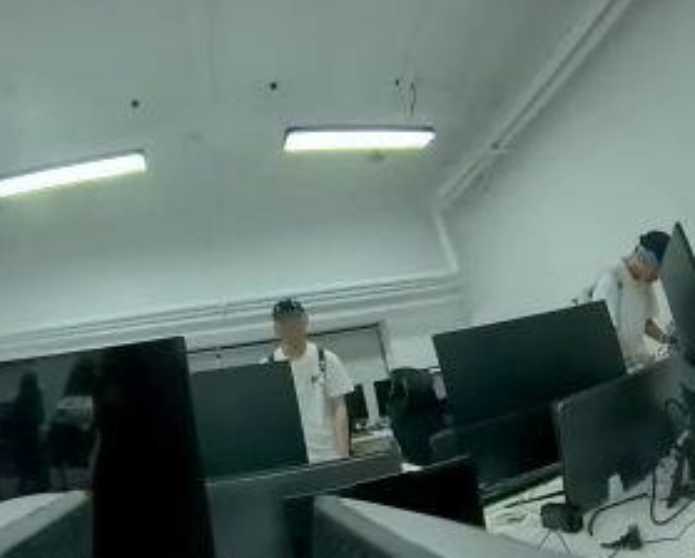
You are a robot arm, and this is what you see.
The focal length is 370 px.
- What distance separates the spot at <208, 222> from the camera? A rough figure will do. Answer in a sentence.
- The spot at <208, 222> appears at a camera distance of 3.7 meters.
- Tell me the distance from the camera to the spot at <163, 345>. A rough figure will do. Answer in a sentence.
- The z-distance from the camera to the spot at <163, 345> is 0.4 meters.
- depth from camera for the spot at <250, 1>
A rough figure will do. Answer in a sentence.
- The spot at <250, 1> sits 2.1 meters from the camera.
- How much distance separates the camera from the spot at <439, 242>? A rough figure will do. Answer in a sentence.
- The spot at <439, 242> appears at a camera distance of 4.4 meters.
